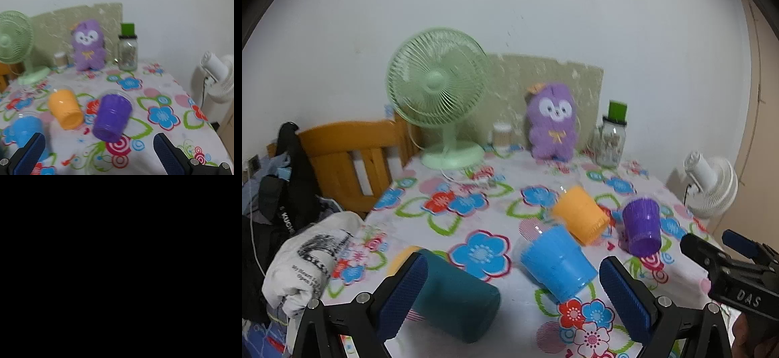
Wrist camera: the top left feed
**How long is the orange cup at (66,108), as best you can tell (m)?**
It comes to about 0.091 meters.

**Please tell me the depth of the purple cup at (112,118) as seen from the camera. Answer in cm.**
It's about 21.6 centimeters away.

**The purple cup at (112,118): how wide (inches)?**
Roughly 2.4 inches.

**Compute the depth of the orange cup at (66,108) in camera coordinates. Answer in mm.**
Roughly 250 millimeters.

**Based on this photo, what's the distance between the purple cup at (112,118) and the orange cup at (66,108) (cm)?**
Roughly 9.5 centimeters in a straight line.

